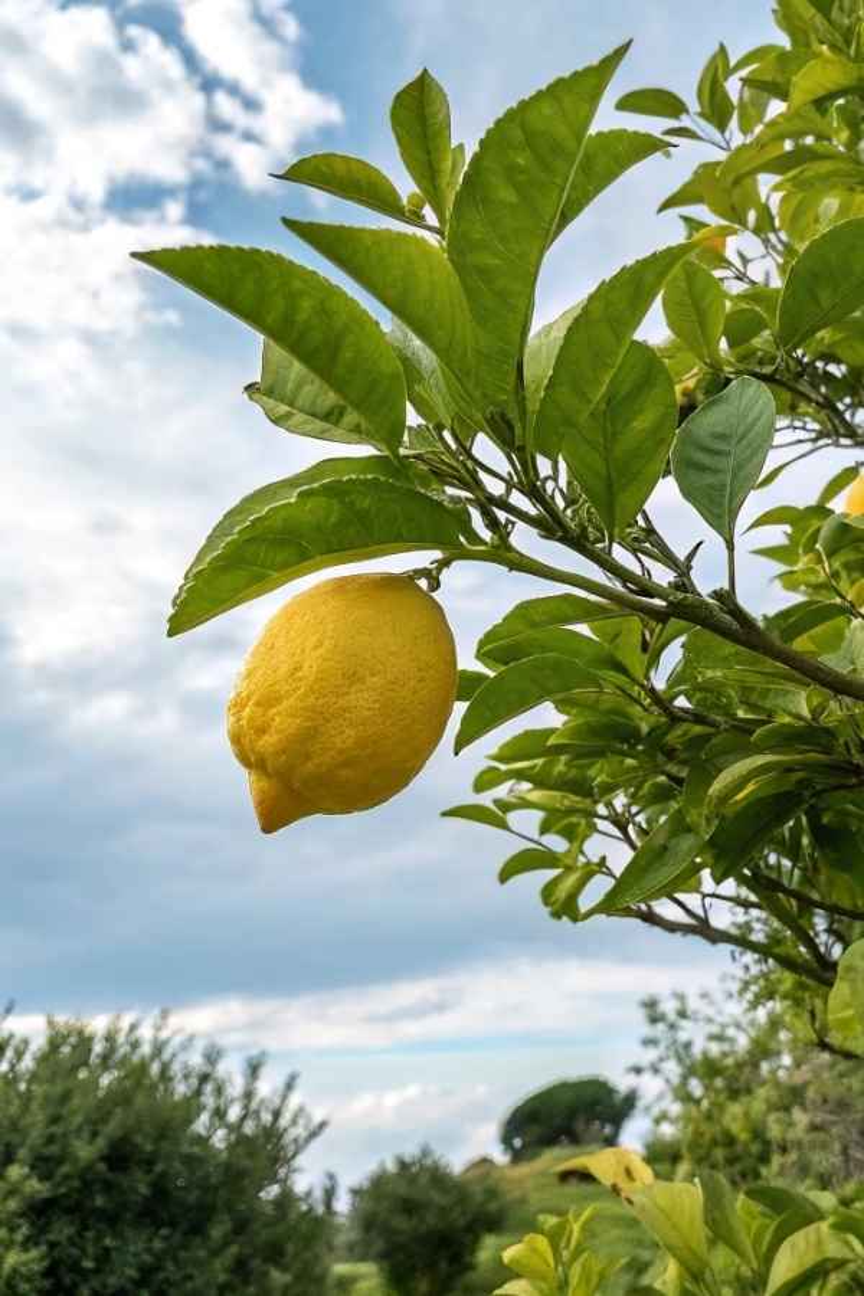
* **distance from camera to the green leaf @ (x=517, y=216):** 25.7 in
